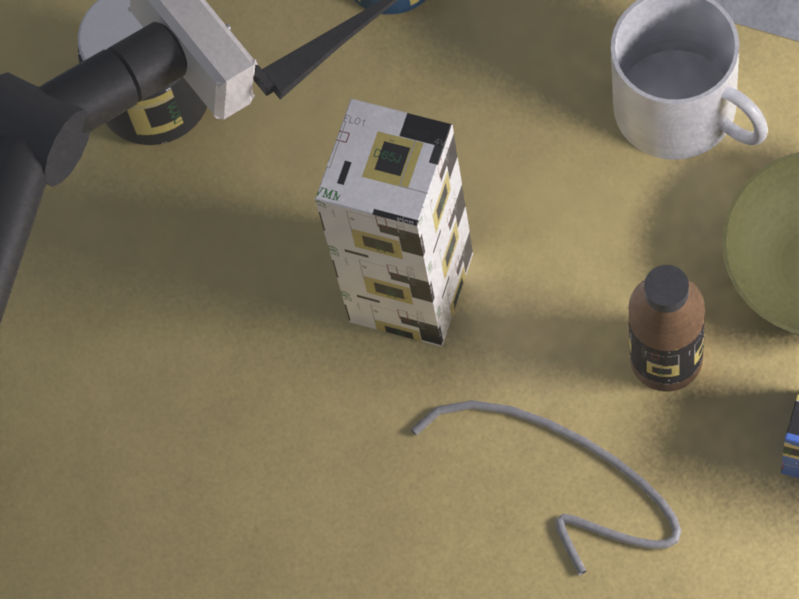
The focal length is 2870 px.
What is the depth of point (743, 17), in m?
2.899
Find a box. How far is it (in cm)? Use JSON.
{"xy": [396, 221], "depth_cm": 187.2}
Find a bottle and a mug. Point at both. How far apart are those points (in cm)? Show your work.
Bottle: pixel (666, 329), depth ≈ 195.1 cm
Mug: pixel (679, 69), depth ≈ 213.8 cm
Difference across the image ≈ 19.3 cm
Depth difference = 213.8 − 195.1 = 18.7 cm
Straight-line distance = √(difference across the image² + depth difference²) = √(19.3² + 18.7²) = 26.9 cm
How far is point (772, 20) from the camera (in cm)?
289.5
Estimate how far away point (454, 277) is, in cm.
205.1
